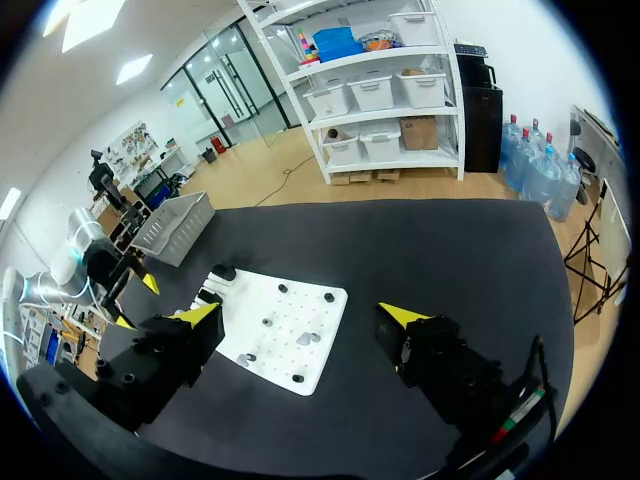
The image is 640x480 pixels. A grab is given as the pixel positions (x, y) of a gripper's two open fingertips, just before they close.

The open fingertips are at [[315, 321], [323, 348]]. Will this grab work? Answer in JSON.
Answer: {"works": false, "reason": "slips"}

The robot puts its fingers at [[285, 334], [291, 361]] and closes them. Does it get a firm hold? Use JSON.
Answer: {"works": false, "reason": "misses"}

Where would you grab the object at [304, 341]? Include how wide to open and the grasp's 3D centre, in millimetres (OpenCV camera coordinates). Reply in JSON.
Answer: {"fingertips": [[304, 328], [312, 348]], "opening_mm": 31, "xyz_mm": [2, 138, 255]}

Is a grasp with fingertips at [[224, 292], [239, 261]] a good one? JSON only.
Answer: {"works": true}

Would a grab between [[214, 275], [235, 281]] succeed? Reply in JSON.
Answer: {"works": true}

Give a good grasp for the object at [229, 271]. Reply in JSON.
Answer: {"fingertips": [[224, 261], [229, 290]]}

